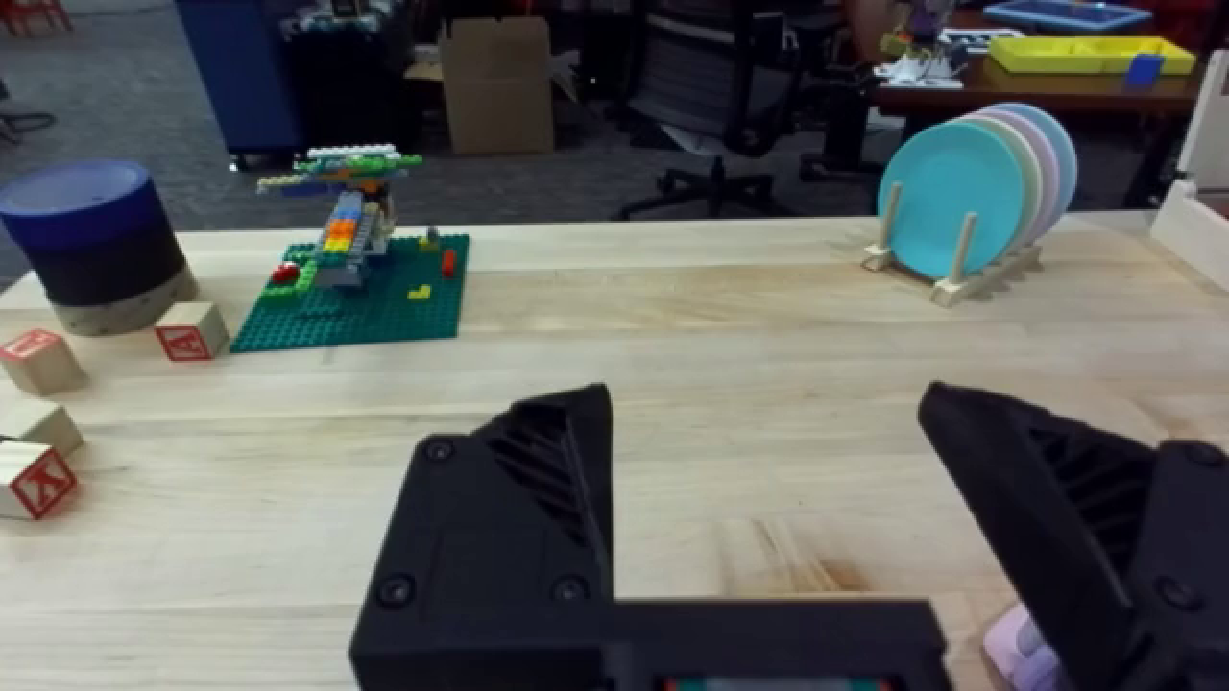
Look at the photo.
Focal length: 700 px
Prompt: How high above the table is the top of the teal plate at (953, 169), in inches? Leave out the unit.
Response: 4

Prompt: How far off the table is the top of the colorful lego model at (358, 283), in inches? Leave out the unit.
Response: 4

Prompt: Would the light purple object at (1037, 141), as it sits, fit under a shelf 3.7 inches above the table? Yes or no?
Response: no

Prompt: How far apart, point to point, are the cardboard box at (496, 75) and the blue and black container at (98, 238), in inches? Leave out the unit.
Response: 110

